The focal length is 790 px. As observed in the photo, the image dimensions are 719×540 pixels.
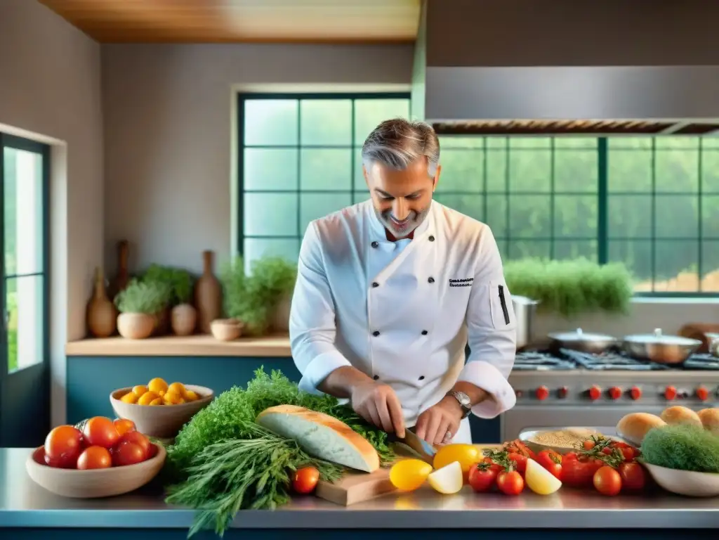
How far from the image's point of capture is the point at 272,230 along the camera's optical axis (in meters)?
5.00

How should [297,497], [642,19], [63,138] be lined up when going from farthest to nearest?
1. [63,138]
2. [642,19]
3. [297,497]

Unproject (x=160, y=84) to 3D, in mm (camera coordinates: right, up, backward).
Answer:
(-1199, 1119, -4777)

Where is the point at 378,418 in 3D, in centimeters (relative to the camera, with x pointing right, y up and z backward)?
(5, -37, -200)

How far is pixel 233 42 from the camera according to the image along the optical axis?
15.6 ft

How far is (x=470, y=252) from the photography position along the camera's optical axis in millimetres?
2523

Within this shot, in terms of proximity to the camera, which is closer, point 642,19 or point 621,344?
point 642,19

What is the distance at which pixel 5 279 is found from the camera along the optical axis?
3.80 m

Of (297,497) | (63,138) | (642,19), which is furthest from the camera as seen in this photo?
(63,138)

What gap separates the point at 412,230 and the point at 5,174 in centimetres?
243

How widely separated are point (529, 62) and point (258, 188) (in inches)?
83.4

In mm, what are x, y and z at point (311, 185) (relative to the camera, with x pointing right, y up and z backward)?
(-304, 529, -5004)

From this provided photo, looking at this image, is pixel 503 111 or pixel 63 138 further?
pixel 63 138

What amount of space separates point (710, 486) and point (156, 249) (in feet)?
12.2

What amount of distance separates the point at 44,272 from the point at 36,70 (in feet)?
3.47

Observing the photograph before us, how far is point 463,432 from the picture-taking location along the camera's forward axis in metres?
2.61

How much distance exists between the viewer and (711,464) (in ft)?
5.65

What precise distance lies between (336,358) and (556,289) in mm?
2590

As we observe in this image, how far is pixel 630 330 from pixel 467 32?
2.14 meters

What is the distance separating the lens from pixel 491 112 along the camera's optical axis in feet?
11.5

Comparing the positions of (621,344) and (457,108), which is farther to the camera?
(621,344)

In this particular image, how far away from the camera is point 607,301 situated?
183 inches

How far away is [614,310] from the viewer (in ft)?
15.3
